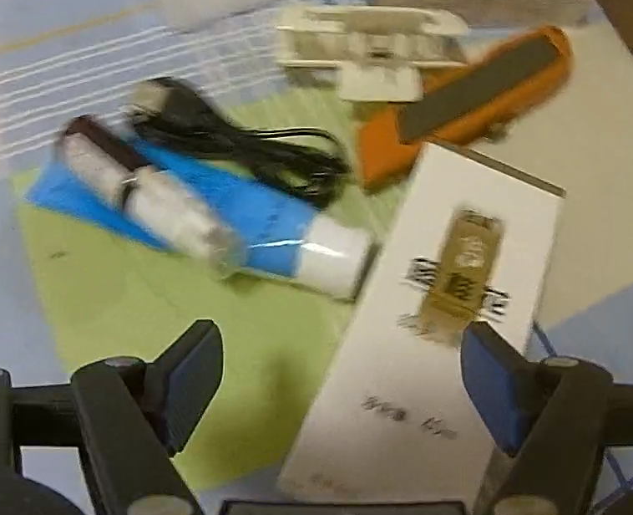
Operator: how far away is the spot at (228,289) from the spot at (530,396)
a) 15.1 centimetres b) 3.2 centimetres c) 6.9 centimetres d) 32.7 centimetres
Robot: a) 15.1 centimetres
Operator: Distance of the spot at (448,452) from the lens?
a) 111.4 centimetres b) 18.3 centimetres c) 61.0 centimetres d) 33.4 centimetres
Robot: b) 18.3 centimetres
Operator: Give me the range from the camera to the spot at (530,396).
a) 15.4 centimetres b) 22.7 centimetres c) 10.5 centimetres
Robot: c) 10.5 centimetres
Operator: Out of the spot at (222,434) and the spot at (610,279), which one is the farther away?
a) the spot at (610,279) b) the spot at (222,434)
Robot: a) the spot at (610,279)
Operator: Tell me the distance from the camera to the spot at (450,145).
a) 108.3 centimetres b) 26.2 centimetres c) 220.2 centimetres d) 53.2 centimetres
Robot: b) 26.2 centimetres
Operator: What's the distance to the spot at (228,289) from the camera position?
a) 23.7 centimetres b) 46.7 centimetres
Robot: a) 23.7 centimetres
